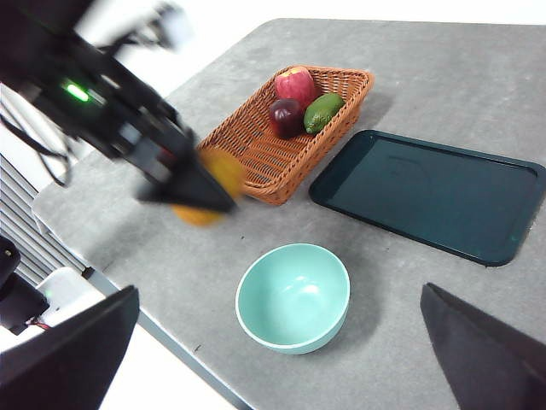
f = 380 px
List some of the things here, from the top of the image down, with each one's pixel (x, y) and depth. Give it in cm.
- red apple: [297, 83], 63.9 cm
- green avocado: [318, 114], 58.7 cm
- red apple: [286, 115], 60.3 cm
- brown wicker basket: [275, 166], 60.5 cm
- dark green tray: [479, 207], 45.6 cm
- mint green bowl: [293, 299], 44.1 cm

